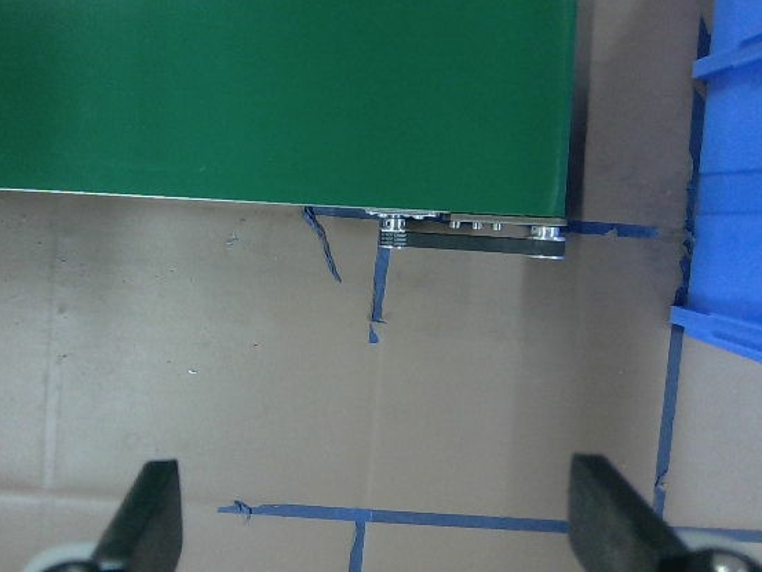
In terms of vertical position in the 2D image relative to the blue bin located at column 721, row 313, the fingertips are further down.
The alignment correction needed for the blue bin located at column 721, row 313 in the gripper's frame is 26.9 centimetres right and 2.6 centimetres down.
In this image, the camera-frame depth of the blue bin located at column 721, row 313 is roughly 45.3 centimetres.
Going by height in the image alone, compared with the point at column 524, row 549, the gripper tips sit higher.
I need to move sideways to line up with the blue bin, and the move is 26.9 centimetres right.
